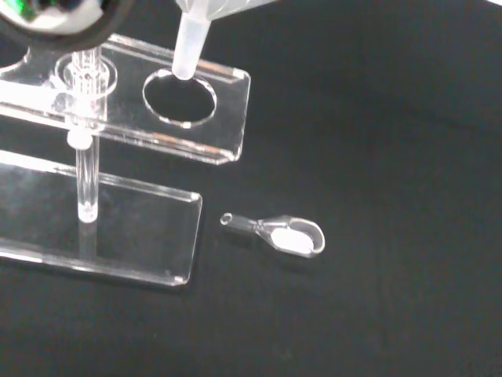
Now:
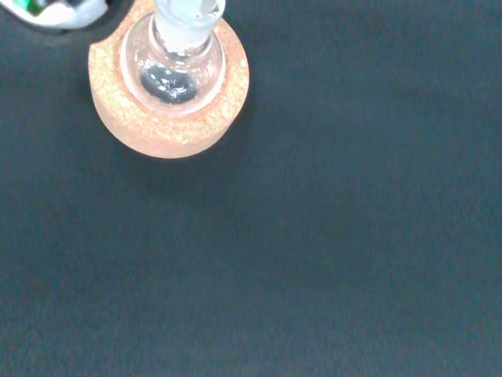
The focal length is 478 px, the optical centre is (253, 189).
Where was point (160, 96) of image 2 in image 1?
out of view
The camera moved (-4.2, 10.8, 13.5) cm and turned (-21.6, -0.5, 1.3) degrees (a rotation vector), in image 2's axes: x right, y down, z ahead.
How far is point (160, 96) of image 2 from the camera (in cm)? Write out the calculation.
In image 1: out of view, so can't triangulate
Estimated depth ≈ 22.9 cm
